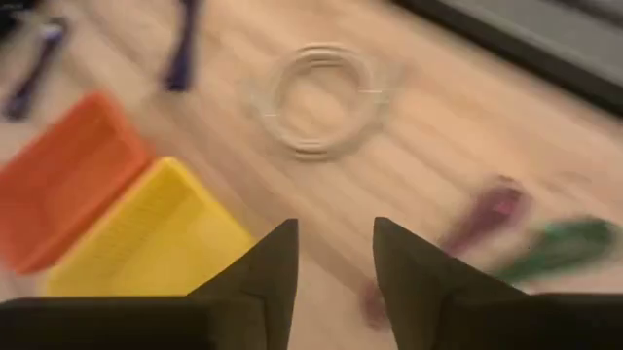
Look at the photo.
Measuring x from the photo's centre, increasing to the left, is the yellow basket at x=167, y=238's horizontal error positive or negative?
Positive.
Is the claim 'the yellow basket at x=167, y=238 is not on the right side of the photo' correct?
Yes.
